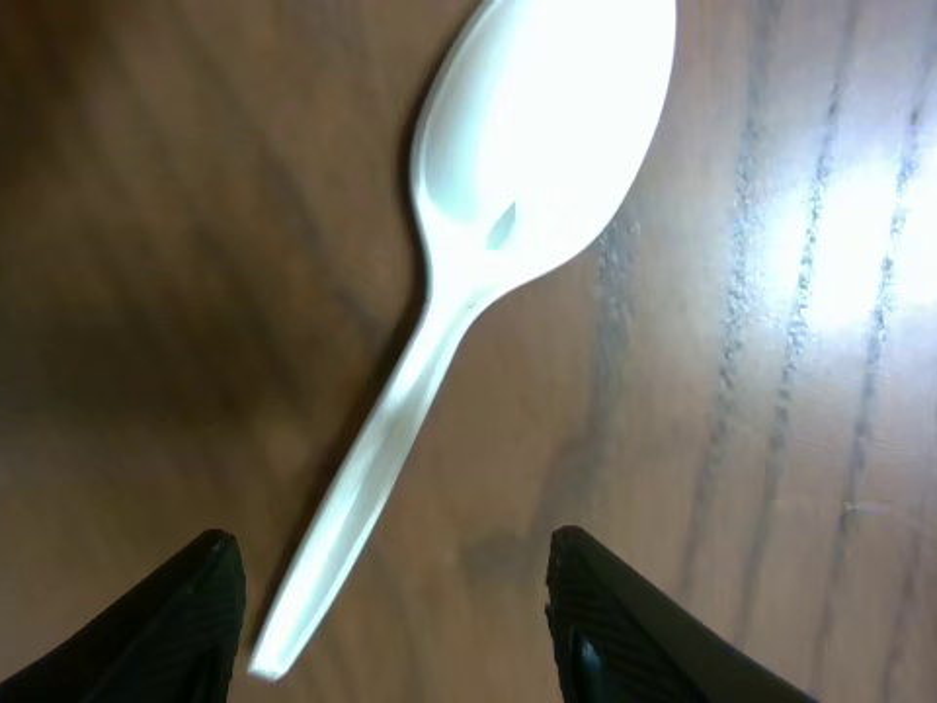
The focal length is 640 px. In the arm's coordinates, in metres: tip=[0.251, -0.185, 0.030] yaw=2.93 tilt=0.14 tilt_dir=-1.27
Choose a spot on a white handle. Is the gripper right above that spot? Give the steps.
White handle: at (344, 520)
Spot straight below the gripper: (398, 453)
Error right in the picture ≈ -0.012 m
Error up in the picture ≈ -0.017 m
Picture right, in the arm's axes = (cos(yaw), sin(yaw)) = (cos(2.93), sin(2.93)) = (-0.978, 0.210)
Picture up, in the arm's axes = (-sin(yaw), cos(yaw)) = (-0.210, -0.978)
Move = error right · picture right + error up · picture up = -0.012 · (-0.978, 0.210) + (-0.017) · (-0.210, -0.978) = (0.015, 0.014) m
Goal = tip + move = (0.251, -0.185) + (0.015, 0.014) = (0.266, -0.171) m
Length of the move = √(0.015² + 0.014²) = 0.021 m
Lined up (within 0.02 m)? 0.021 ≥ 0.02, so no
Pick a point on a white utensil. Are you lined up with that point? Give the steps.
White utensil: at (539, 116)
Spot straight below the gripper: (398, 453)
Error right in the picture ≈ 0.023 m
Error up in the picture ≈ 0.067 m
Picture right, in the arm's axes = (cos(yaw), sin(yaw)) = (cos(2.93), sin(2.93)) = (-0.978, 0.210)
Picture up, in the arm's axes = (-sin(yaw), cos(yaw)) = (-0.210, -0.978)
Move = error right · picture right + error up · picture up = 0.023 · (-0.978, 0.210) + 0.067 · (-0.210, -0.978) = (-0.037, -0.061) m
Goal = tip + move = (0.251, -0.185) + (-0.037, -0.061) = (0.214, -0.246) m
Length of the move = √((-0.037)² + (-0.061)²) = 0.071 m
Lined up (within 0.02 m)? 0.071 ≥ 0.02, so no
